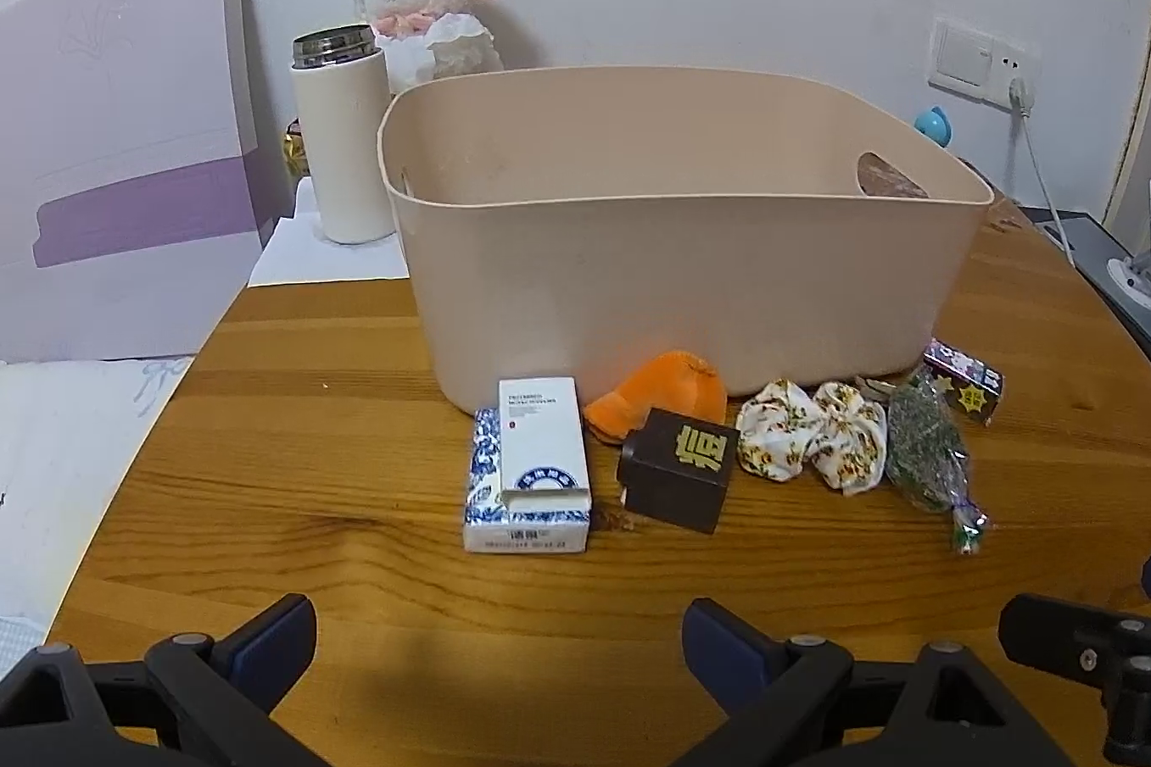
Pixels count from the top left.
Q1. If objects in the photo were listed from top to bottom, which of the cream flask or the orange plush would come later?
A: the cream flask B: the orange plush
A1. B

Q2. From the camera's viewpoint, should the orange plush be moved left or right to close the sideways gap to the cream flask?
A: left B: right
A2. A

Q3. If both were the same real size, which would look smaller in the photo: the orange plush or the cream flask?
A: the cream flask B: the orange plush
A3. A

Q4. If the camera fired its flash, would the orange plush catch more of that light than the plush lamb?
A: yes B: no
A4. A

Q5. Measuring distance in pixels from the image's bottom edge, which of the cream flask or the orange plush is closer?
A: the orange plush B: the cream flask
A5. A

